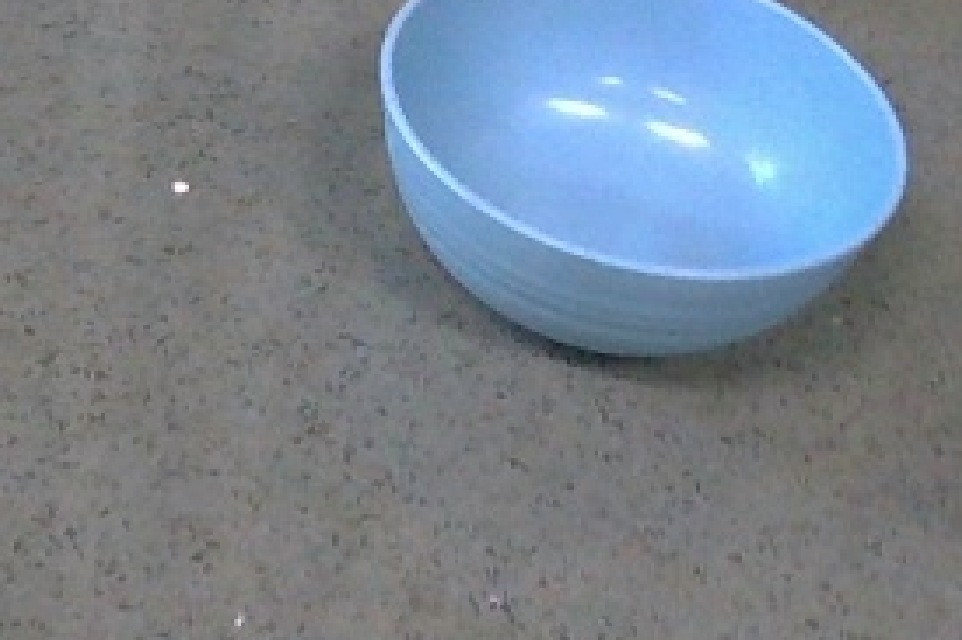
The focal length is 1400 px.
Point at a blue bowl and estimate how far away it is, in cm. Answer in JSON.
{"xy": [641, 155], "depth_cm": 39.6}
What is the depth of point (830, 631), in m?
0.303
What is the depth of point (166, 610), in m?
0.291
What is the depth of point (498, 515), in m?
0.317
